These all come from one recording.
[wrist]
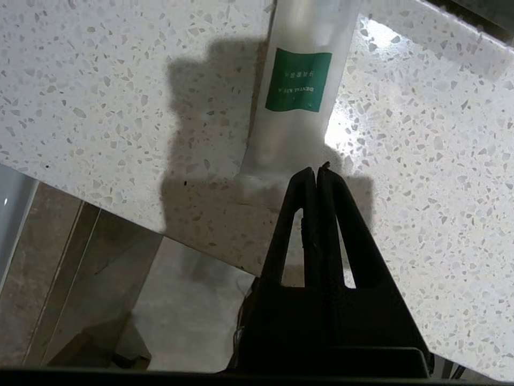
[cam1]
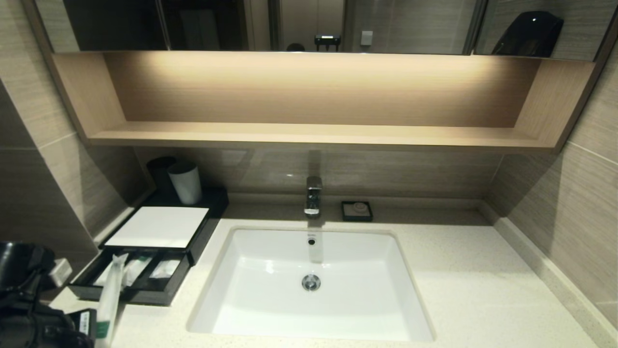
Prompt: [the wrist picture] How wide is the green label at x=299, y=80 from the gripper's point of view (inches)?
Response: roughly 1.0 in

